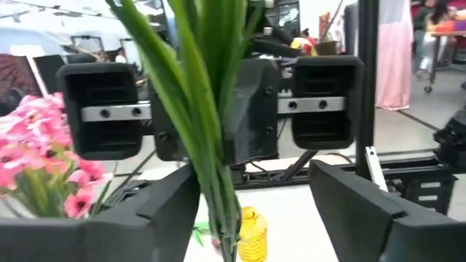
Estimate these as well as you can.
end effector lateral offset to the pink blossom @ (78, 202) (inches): left: 7
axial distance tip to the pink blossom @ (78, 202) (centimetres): 10
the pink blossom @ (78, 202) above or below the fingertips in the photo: below
